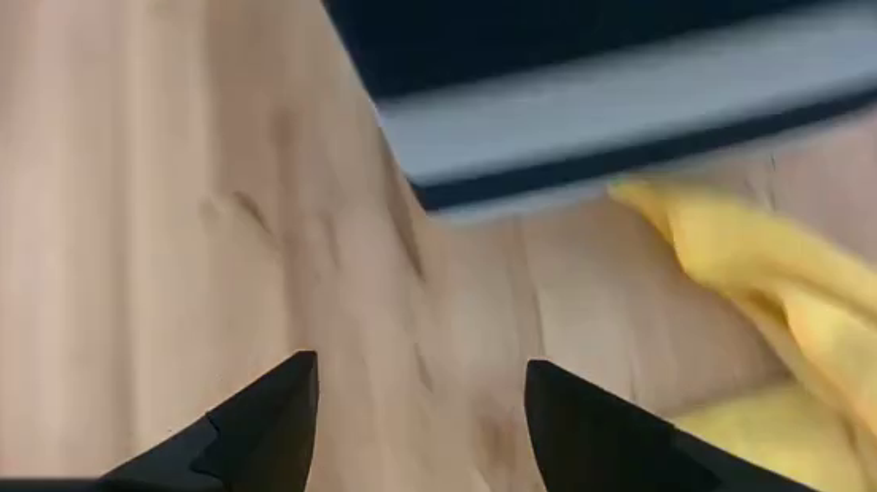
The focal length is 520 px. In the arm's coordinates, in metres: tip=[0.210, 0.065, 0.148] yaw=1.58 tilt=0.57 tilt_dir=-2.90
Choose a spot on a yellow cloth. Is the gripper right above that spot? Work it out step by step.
Yellow cloth: pixel (807, 292)
Going straight down, the gripper lands at: (441, 382)
Gap right in the image ≈ 0.169 m
Gap up in the image ≈ 0.039 m
Image right, in the arm's axes = (cos(yaw), sin(yaw)) = (cos(1.58), sin(1.58)) = (-0.009, 1.000)
Image up, in the arm's axes = (-sin(yaw), cos(yaw)) = (-1.000, -0.009)
Move = gap right × image right + gap up × image up = 0.169 × (-0.009, 1.000) + 0.039 × (-1.000, -0.009) = (-0.041, 0.169) m
Target = tip + move = (0.210, 0.065) + (-0.041, 0.169) = (0.169, 0.234) m
Length of the move = √((-0.041)² + 0.169²) = 0.174 m
Lined up (within 0.02 m)? 0.174 ≥ 0.02, so no
